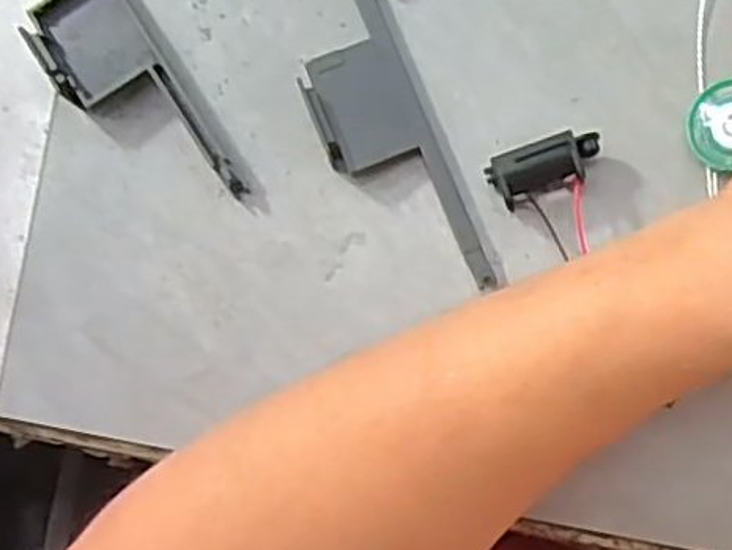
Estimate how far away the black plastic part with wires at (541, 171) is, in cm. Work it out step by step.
Edge pixels: (488, 183), (599, 135)
Real size ≈ 3.8 cm
Size in the image = sqrt((599 - 488)^2 + (183 - 135)^2) = 121 px
Focal length ≈ 930 px
Distance = focal length * real size / size in the image = 930 * 3.8 / 121 = 29.2 cm
